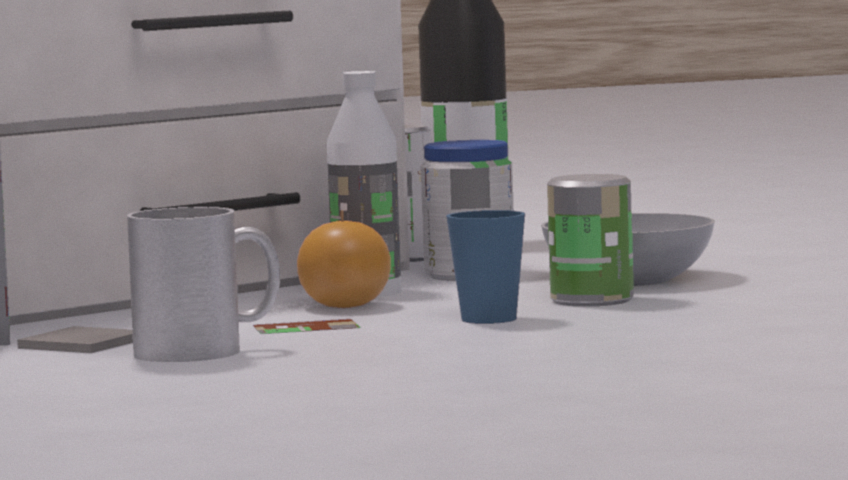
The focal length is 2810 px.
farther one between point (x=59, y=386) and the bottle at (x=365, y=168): The bottle at (x=365, y=168)
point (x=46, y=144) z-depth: 2.46 meters
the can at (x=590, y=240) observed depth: 2.45 meters
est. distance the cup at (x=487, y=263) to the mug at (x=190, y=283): 0.28 meters
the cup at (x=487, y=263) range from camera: 2.37 meters
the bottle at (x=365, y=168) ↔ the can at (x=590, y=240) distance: 0.23 meters
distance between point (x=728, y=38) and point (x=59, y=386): 3.37 meters
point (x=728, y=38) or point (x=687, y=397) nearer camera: Point (x=687, y=397)
